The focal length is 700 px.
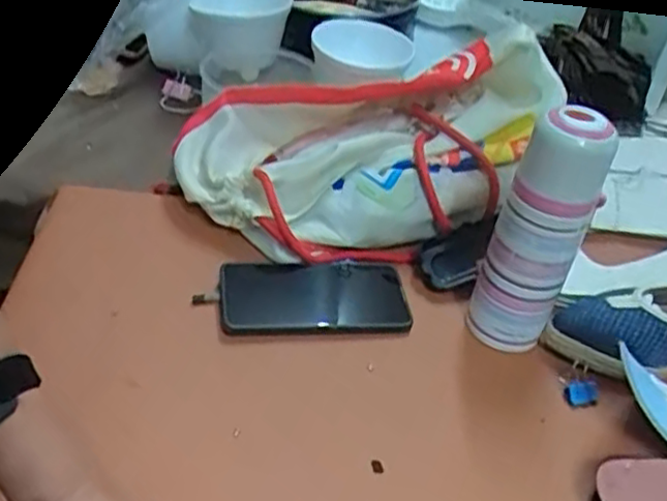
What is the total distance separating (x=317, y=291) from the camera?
61.7 cm

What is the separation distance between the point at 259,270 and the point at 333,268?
0.219 ft

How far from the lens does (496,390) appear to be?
55.3 cm

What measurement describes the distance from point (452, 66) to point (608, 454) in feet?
1.31

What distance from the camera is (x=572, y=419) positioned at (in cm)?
53.3

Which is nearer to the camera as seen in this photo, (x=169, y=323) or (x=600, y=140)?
(x=600, y=140)

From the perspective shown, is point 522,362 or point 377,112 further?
point 377,112

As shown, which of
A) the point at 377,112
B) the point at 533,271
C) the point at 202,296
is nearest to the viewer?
the point at 533,271

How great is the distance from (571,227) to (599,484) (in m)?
0.18

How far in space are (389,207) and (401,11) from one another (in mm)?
602

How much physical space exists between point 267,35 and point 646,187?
49.7 centimetres

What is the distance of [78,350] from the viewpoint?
0.54 meters

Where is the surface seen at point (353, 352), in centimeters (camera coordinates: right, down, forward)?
(1.6, 8.4, 57.6)

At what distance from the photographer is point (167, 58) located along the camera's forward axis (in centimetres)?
98.1

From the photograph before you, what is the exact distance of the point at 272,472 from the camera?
483mm

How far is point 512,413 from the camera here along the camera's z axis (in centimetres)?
53.4

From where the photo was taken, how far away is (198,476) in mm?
471

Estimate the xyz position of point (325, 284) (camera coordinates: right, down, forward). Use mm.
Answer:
(-7, 30, 623)

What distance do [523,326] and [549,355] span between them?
0.143 ft

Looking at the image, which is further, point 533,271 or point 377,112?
point 377,112

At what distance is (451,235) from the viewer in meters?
0.64

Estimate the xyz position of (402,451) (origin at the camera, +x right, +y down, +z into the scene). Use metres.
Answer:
(0.050, 0.144, 0.504)

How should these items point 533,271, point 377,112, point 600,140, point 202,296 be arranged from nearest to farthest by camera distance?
1. point 600,140
2. point 533,271
3. point 202,296
4. point 377,112
